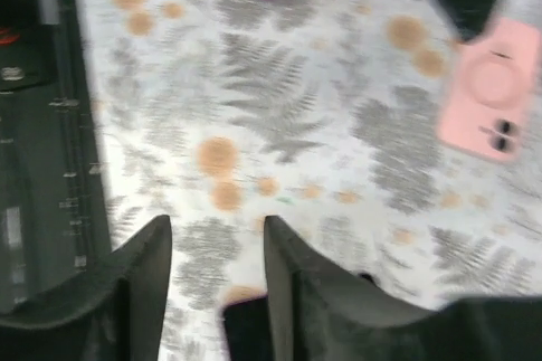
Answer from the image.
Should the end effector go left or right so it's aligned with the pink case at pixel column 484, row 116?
Right.

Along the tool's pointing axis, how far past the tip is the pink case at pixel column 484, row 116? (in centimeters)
23.6 cm.

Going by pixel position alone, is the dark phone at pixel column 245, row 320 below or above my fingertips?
Below.

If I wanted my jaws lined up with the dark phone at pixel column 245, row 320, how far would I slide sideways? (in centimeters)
Right: 2.5 cm.

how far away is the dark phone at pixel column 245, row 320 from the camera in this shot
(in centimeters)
38.8 cm.

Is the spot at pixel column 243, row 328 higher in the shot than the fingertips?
No.

